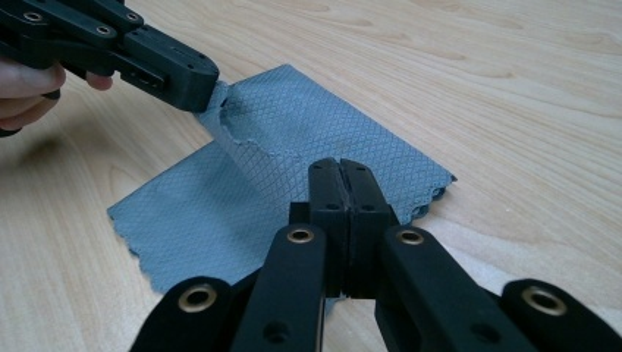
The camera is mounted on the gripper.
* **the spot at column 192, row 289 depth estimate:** 57 mm
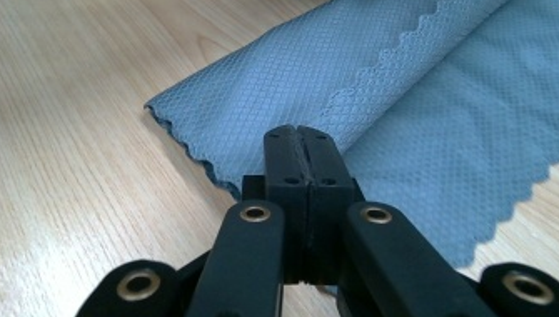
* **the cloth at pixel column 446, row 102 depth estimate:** 171 mm
